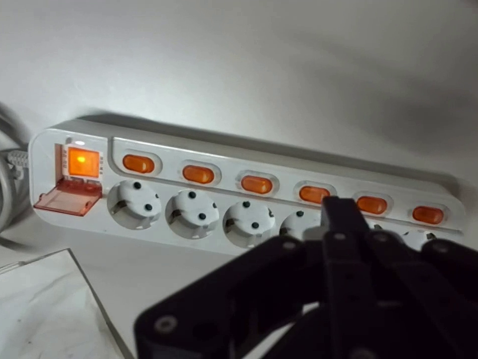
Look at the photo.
the lit main switch @ x=83, y=162 real width - 2.3 centimetres
camera depth of the lit main switch @ x=83, y=162 - 25.9 centimetres
